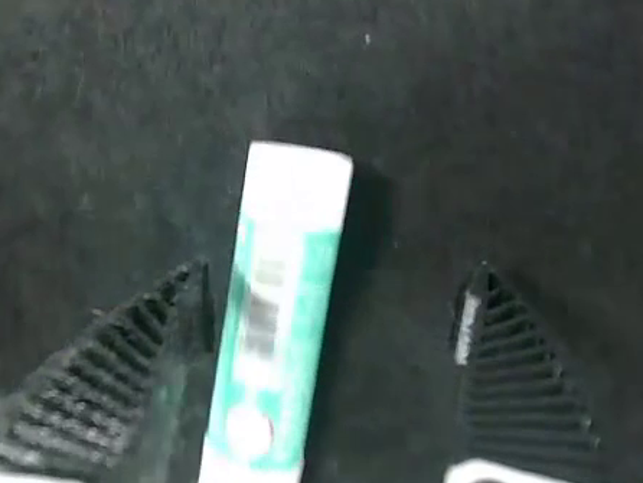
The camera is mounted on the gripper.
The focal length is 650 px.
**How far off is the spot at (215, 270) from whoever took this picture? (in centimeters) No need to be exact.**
~14 centimeters.

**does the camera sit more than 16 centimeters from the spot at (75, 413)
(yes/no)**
No.

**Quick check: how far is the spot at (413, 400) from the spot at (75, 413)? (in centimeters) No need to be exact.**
~7 centimeters.

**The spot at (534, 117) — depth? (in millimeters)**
~129 millimeters.

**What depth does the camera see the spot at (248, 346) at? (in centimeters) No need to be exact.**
~13 centimeters.

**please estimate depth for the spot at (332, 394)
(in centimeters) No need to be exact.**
~15 centimeters.

